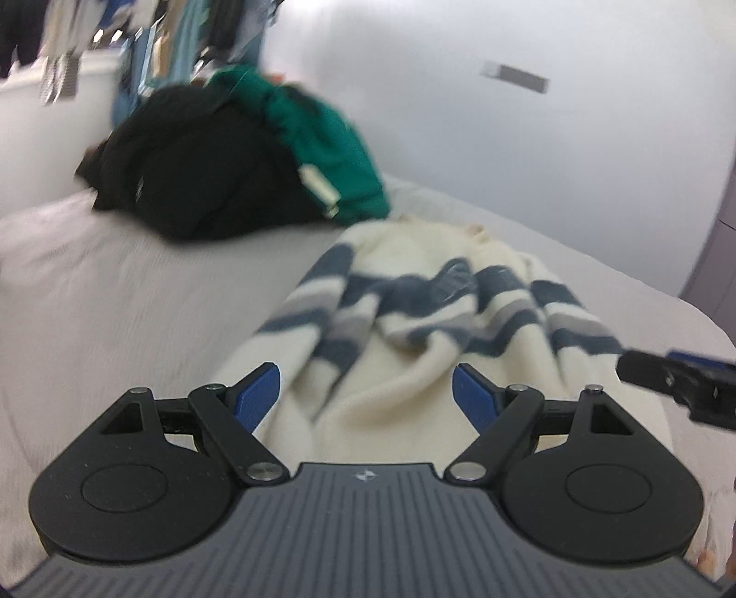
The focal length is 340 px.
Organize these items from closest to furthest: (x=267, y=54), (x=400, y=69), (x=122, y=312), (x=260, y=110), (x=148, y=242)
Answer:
(x=122, y=312) < (x=148, y=242) < (x=260, y=110) < (x=400, y=69) < (x=267, y=54)

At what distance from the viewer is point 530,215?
64.27 inches

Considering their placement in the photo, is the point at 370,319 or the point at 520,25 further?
the point at 520,25

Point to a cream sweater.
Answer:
[414,331]

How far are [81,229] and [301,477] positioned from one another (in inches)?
23.48

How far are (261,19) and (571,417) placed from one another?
6.815 ft

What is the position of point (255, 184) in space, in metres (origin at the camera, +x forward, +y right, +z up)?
(0.476, -0.169, 0.154)

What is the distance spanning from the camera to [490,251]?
20.88 inches

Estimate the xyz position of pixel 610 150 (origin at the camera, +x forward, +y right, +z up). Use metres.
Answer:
(1.301, 1.216, 0.691)

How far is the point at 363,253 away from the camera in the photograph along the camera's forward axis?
0.442 meters

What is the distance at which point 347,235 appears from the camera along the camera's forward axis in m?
0.478

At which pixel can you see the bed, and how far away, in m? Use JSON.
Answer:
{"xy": [115, 285], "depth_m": 0.311}

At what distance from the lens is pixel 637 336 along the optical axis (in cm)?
43.2

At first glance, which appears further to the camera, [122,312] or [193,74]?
[193,74]

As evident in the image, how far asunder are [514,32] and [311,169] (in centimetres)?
157.7

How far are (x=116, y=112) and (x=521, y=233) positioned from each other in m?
2.379

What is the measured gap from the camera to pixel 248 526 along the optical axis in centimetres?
4.4

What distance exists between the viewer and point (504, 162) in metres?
1.590

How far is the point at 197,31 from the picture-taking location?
1.176 meters
